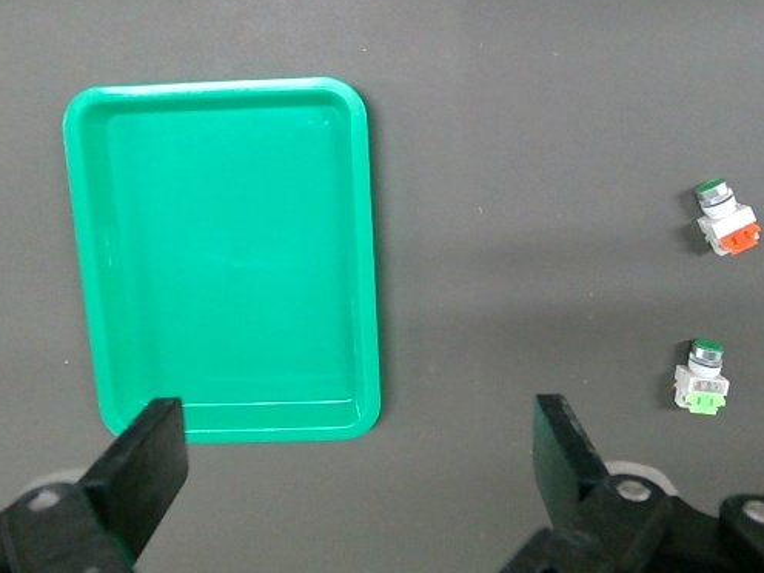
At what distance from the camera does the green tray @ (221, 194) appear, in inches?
21.6 inches
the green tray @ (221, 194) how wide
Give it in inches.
10.3 inches
